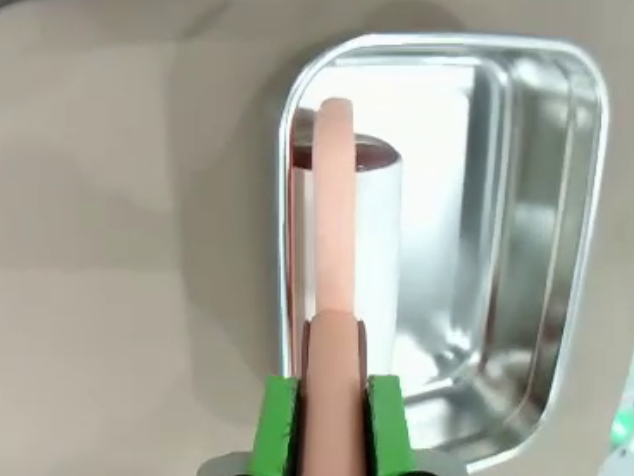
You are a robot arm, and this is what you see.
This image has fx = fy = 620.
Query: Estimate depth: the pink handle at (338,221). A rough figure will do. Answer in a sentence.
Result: The distance between the lens and the pink handle at (338,221) is 0.18 m.
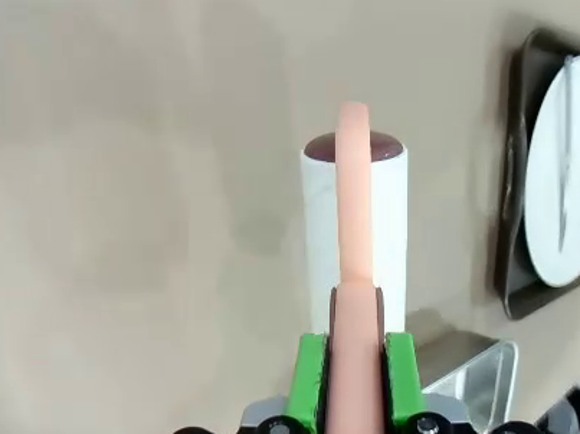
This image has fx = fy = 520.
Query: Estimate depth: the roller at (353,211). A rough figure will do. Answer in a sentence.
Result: The distance between the lens and the roller at (353,211) is 0.18 m.
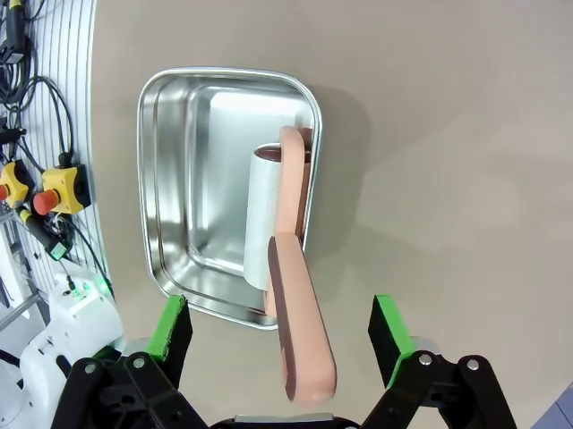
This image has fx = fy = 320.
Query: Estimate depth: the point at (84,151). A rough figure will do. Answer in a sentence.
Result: The distance between the lens and the point at (84,151) is 0.49 m.
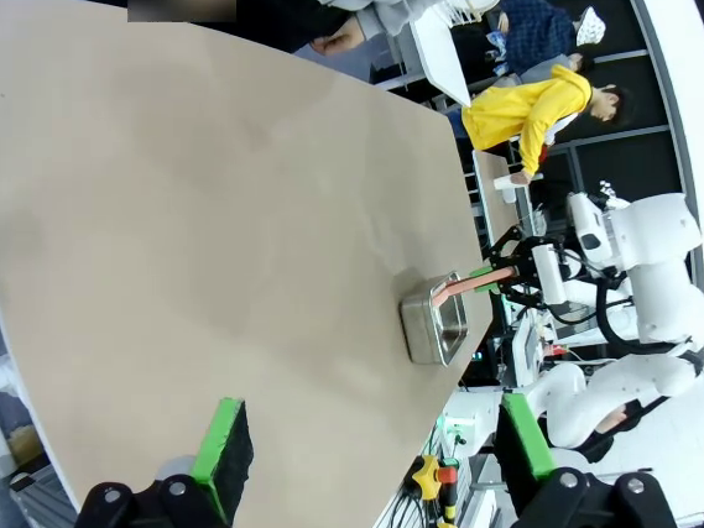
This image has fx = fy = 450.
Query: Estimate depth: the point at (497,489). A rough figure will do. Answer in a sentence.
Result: The distance between the lens and the point at (497,489) is 1.31 m.
